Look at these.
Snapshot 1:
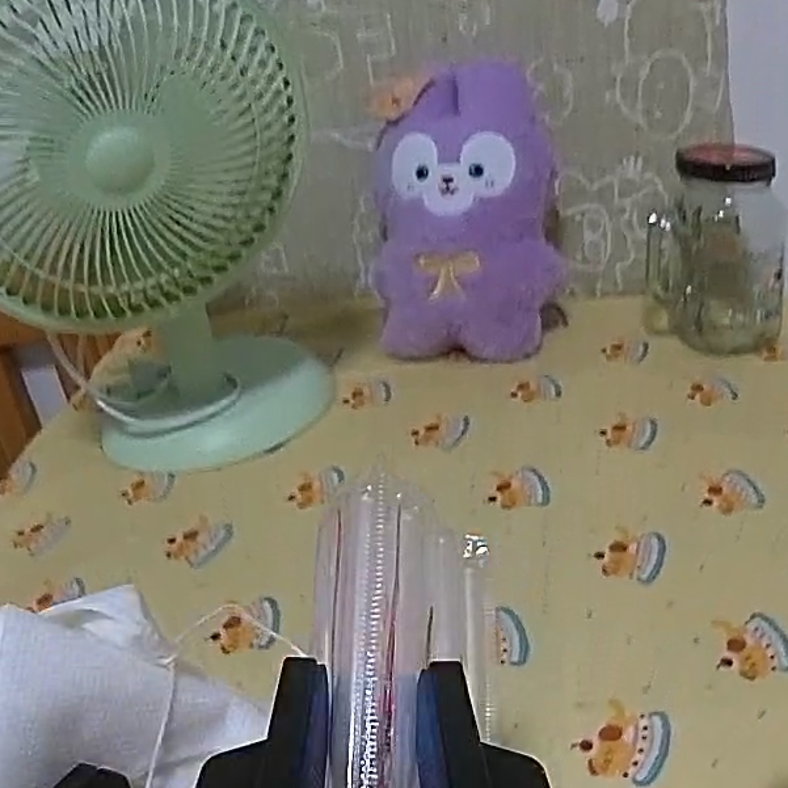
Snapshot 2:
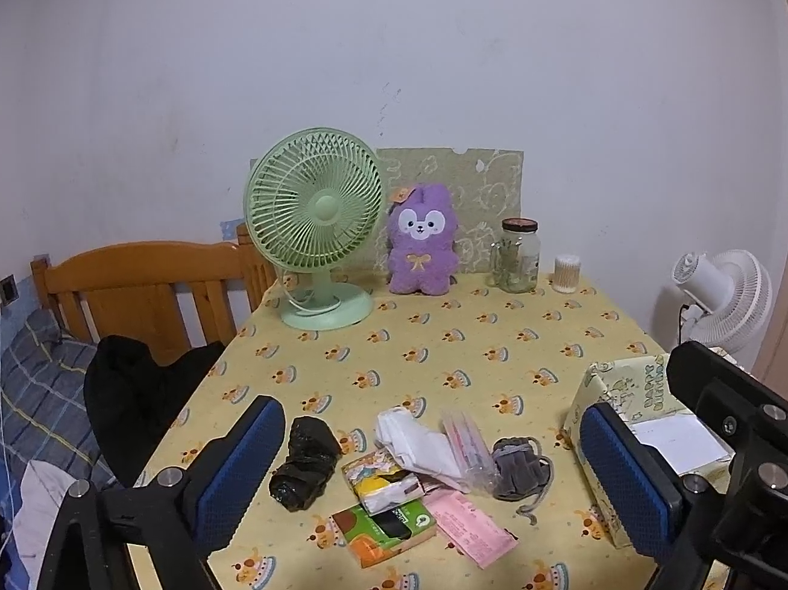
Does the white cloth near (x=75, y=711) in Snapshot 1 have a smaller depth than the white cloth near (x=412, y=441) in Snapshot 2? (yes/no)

Yes.

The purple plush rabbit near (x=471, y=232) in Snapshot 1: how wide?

0.127 meters.

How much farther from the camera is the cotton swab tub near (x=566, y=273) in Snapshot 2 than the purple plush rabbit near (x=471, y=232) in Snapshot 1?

0.191 meters.

